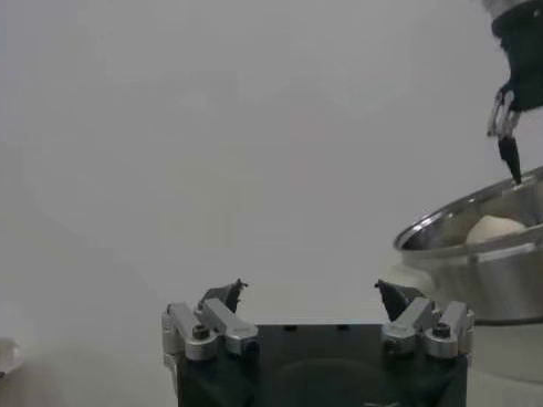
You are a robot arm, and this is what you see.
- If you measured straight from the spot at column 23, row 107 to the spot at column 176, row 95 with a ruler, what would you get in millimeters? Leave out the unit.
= 264
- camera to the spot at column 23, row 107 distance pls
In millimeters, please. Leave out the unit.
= 660
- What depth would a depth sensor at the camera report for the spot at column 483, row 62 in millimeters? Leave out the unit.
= 709
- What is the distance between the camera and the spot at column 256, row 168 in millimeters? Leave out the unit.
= 682
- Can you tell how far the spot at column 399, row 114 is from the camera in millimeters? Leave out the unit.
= 699
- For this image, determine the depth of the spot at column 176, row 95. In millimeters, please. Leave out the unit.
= 677
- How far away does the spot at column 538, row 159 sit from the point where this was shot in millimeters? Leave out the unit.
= 705
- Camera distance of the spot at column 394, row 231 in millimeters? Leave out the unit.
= 692
